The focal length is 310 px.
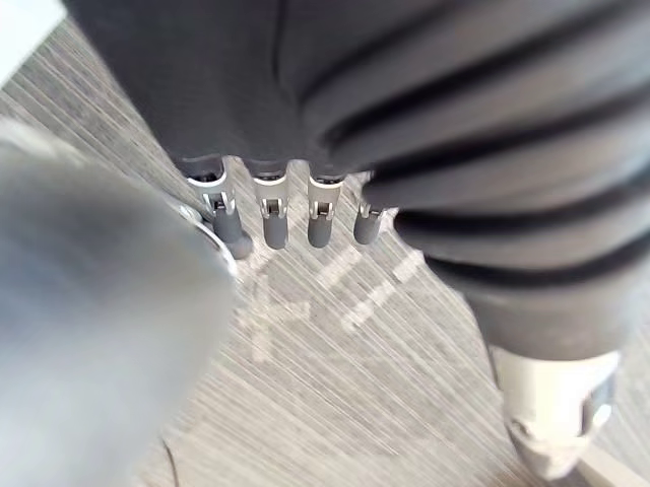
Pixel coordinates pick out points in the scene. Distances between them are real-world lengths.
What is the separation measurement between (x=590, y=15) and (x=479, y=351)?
935 millimetres

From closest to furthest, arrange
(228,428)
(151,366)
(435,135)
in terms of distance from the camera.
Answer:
(435,135)
(151,366)
(228,428)

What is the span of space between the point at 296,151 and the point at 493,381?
1.007m

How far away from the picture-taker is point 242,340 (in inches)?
27.25

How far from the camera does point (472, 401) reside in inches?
34.92

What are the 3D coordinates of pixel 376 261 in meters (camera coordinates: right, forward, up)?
(0.097, 0.714, -0.024)

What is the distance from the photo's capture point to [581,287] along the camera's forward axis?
63 millimetres

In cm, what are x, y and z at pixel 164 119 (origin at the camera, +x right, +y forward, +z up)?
(-4.4, 8.0, 3.4)

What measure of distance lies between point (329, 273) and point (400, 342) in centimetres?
26.7

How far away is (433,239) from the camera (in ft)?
0.238

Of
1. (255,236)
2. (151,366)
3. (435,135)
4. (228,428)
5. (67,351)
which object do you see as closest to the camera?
(435,135)

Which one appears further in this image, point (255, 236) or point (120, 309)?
point (255, 236)

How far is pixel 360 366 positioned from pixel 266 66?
2.587 ft

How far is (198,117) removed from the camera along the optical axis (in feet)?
0.253

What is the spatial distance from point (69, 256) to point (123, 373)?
0.045 m

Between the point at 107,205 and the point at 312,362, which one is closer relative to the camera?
the point at 107,205

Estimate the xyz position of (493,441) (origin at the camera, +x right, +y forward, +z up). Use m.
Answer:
(0.482, 0.947, -0.581)

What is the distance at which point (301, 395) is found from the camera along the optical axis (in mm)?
758

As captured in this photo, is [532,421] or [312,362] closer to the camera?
[532,421]

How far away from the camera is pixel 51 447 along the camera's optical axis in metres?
0.090

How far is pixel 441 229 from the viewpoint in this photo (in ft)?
0.229

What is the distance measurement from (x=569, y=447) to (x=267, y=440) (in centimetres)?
81.3

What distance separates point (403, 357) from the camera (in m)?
0.796
